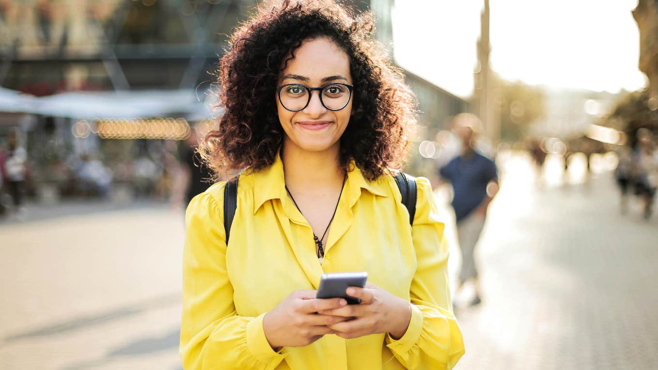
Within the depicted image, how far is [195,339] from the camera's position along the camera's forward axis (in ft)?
6.18

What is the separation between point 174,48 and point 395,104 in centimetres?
3246

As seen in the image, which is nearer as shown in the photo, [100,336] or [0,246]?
[100,336]

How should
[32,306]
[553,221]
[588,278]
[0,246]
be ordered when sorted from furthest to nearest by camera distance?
[553,221]
[0,246]
[588,278]
[32,306]

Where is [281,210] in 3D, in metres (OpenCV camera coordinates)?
(-0.15, 0.08, 2.01)

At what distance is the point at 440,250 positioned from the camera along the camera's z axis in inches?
83.4

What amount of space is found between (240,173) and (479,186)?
5471 mm

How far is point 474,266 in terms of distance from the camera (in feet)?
24.2

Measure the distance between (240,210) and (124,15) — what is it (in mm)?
34227

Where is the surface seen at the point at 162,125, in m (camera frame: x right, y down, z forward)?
(-7.38, -2.67, 27.88)

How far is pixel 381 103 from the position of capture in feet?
7.45

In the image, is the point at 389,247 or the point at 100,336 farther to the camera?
the point at 100,336

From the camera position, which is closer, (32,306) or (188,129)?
(32,306)

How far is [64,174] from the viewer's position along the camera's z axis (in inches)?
851

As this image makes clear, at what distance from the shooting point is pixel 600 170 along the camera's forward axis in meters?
43.2

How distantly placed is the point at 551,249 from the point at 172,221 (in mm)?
8689

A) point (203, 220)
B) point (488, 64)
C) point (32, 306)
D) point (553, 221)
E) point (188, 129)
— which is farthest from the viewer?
point (188, 129)

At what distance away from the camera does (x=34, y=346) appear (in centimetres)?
577

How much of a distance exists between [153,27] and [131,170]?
42.5ft

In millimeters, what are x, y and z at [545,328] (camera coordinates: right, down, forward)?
(2170, 1437, 6273)

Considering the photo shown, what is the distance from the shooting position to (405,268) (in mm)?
1996

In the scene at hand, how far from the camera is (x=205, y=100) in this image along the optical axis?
314 cm

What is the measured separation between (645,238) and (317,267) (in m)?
12.0
